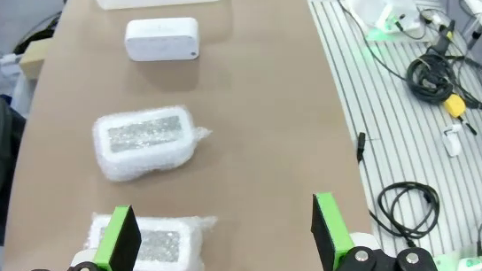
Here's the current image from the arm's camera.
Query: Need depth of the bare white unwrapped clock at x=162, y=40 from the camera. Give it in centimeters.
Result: 56 centimeters
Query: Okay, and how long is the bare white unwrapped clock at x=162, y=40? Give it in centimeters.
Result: 13 centimeters
